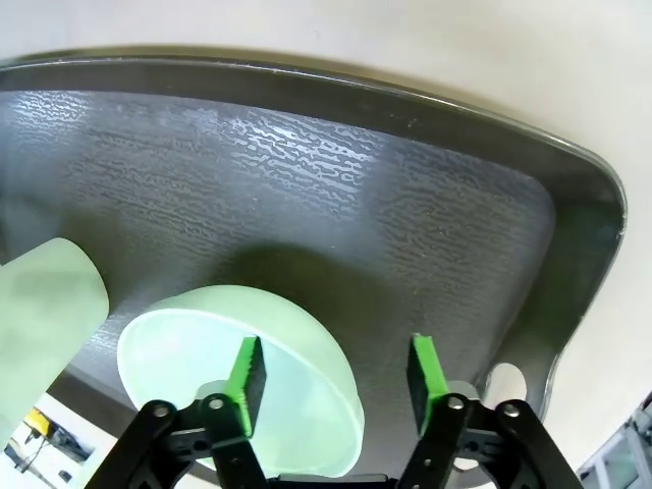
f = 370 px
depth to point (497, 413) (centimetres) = 9.4
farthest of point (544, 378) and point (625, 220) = point (544, 378)
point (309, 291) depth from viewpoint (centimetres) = 16.9
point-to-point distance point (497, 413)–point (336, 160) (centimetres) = 10.4
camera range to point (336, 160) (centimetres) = 13.8
